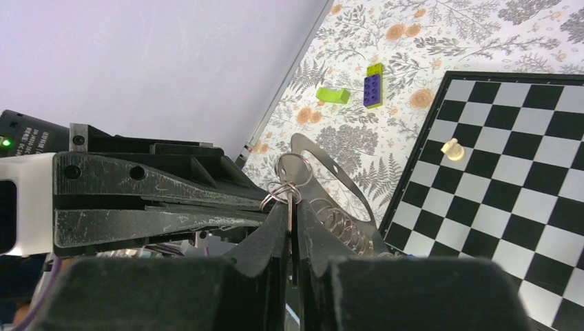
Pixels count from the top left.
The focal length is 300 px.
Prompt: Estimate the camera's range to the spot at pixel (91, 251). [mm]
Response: 173

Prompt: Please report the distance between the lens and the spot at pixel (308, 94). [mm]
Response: 731

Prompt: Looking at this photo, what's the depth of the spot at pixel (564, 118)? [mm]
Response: 367

